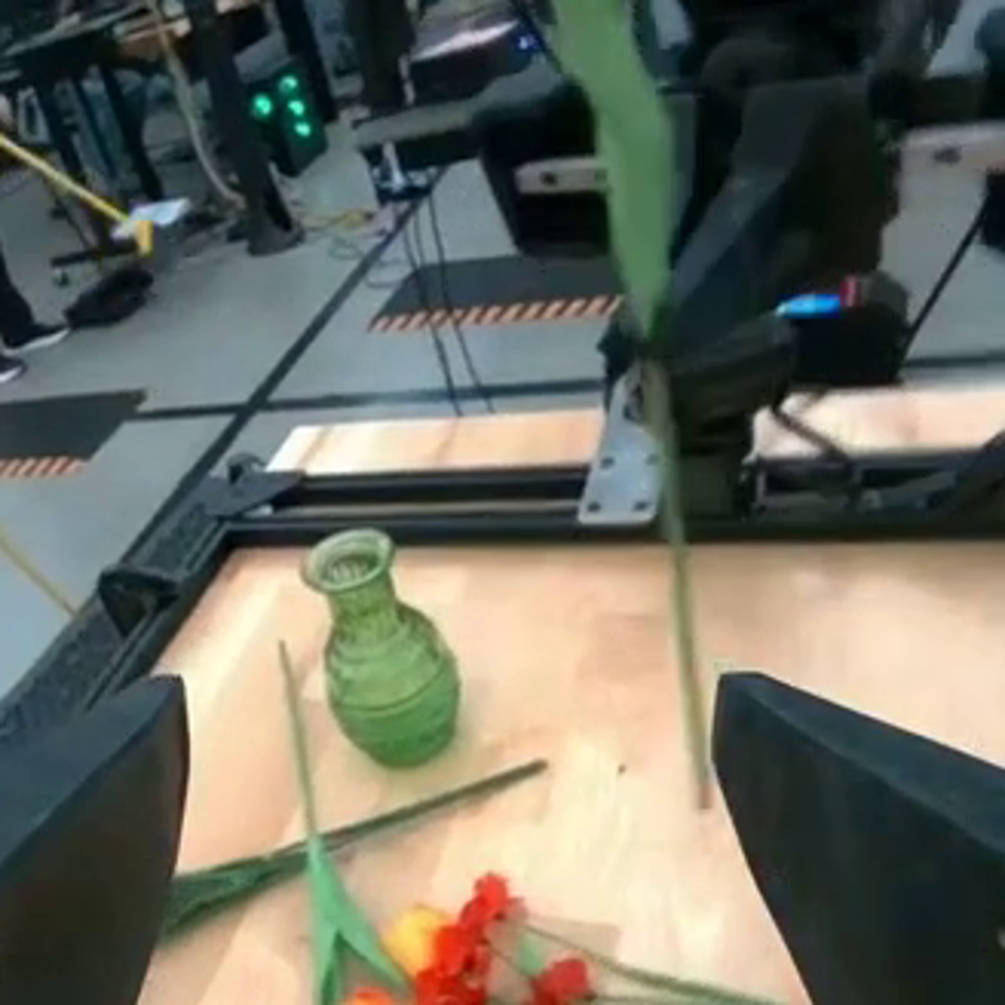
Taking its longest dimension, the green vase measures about 13.9 cm.
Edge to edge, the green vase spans 6.5 cm.
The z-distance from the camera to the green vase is 52.7 cm.
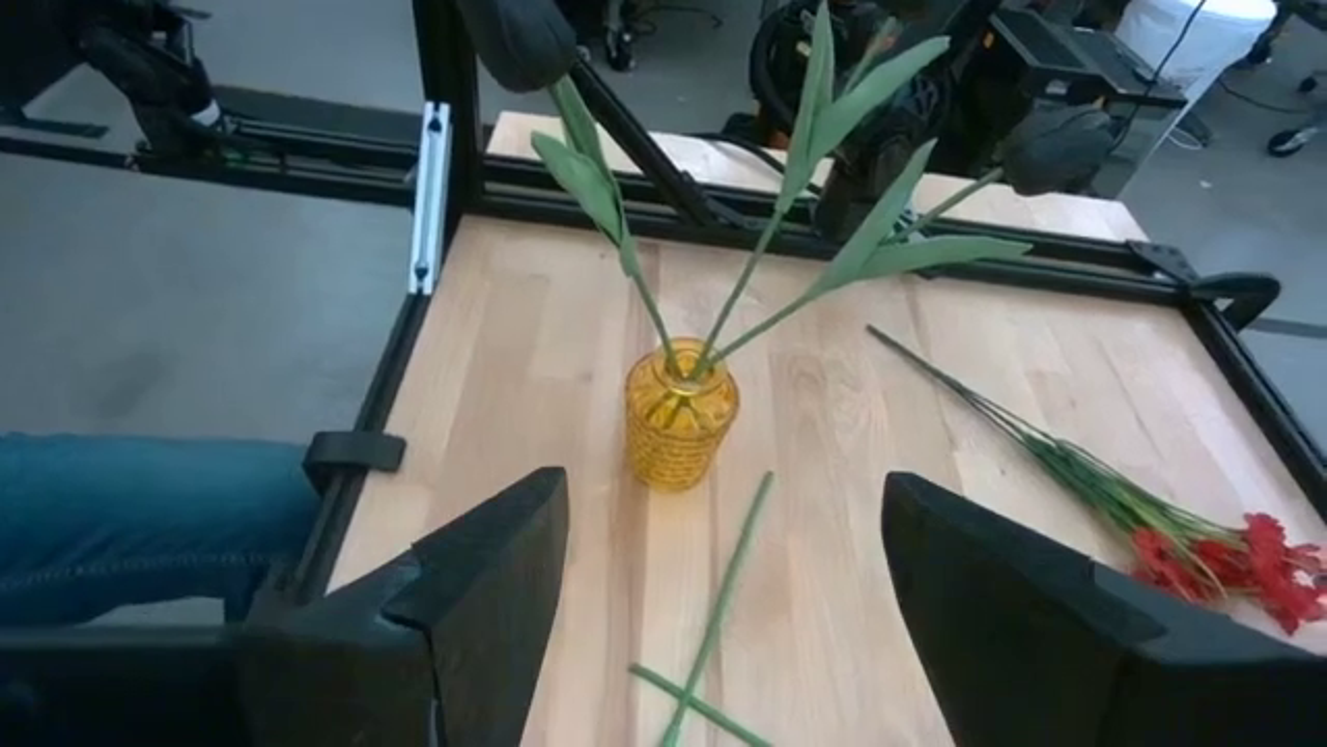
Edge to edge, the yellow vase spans 6.8 cm.
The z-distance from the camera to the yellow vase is 40.4 cm.
